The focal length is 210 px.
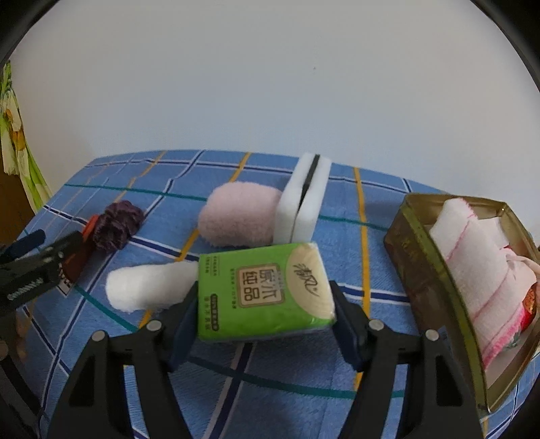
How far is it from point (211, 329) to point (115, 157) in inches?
18.49

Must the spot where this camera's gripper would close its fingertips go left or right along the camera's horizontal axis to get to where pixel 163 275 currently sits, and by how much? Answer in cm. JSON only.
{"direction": "left", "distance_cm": 7.0}

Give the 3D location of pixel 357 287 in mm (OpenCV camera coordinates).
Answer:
(74, 45, 148)

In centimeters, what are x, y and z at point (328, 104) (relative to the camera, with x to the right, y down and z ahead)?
(8.6, -16.5, 22.5)

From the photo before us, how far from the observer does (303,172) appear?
0.502 ft

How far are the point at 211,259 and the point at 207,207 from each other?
0.281 ft

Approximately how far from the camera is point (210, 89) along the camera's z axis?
0.24 m

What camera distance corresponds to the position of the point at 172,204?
0.753 ft

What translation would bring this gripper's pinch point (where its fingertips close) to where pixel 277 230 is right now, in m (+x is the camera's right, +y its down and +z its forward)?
(0.009, -0.037, 0.012)

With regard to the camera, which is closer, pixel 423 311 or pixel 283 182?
pixel 423 311

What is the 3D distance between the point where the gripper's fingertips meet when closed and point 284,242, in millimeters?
36

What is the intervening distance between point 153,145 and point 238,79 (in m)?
0.21

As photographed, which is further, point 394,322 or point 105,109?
point 105,109

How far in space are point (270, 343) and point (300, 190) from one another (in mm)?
105

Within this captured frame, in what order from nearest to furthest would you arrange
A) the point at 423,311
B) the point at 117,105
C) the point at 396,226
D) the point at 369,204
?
the point at 423,311 → the point at 396,226 → the point at 369,204 → the point at 117,105

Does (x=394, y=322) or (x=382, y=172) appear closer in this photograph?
(x=394, y=322)

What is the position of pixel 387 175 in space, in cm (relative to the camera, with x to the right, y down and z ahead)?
(18.5, -8.2, 26.0)

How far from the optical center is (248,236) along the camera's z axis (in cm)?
16.0

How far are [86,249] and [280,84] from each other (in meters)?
0.30

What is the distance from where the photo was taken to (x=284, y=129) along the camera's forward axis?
0.27 m

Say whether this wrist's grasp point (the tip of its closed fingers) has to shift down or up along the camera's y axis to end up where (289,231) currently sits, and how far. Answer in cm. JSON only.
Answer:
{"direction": "up", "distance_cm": 3.6}

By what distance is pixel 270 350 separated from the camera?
11.9 cm

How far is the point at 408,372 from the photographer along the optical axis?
56 mm

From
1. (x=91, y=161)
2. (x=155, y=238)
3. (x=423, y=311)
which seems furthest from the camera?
(x=91, y=161)

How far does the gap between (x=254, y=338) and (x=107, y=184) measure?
0.35m

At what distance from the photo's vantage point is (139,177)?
28.1 cm

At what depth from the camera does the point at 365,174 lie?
259 mm
